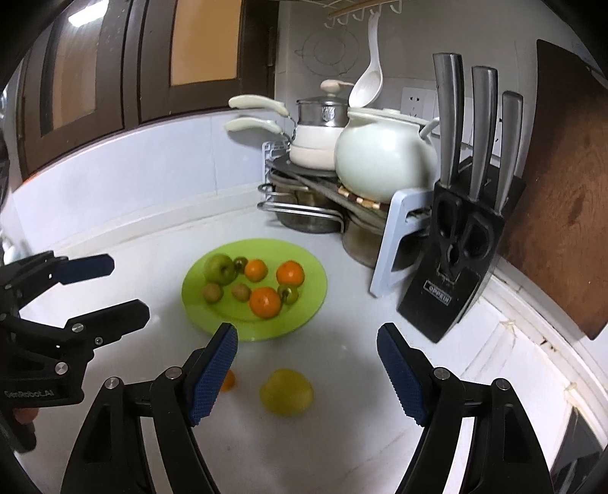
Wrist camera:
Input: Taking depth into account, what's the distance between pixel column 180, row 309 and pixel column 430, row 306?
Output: 35.3 centimetres
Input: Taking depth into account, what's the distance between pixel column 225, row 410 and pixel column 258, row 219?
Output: 42.4 centimetres
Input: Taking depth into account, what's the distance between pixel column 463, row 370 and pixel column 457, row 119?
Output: 29.7 centimetres
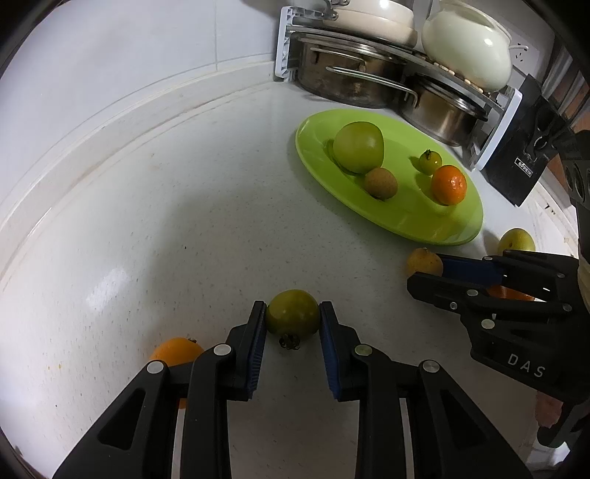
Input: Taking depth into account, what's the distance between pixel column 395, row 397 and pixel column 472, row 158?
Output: 39.9 centimetres
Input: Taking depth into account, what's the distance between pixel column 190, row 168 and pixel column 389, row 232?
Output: 19.0 centimetres
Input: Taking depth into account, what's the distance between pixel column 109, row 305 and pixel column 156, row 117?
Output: 25.4 centimetres
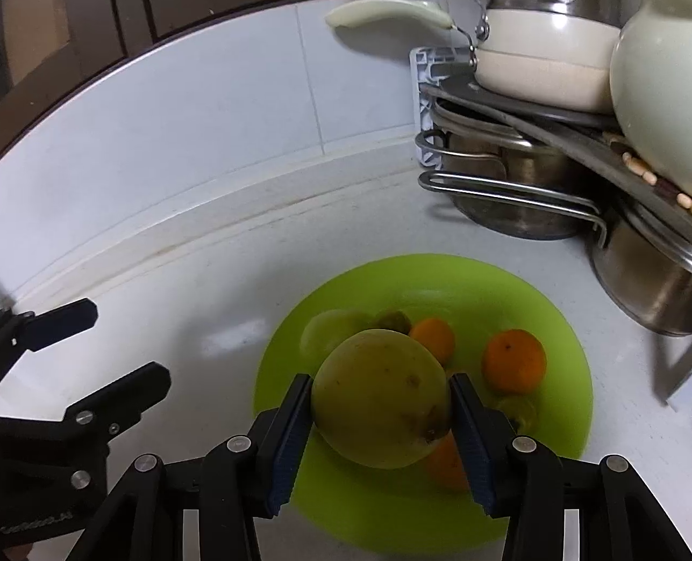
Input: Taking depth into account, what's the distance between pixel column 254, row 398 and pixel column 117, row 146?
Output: 34.0 centimetres
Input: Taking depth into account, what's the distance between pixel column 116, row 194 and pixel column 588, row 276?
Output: 53.8 centimetres
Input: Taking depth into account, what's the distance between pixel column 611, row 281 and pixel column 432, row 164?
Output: 27.1 centimetres
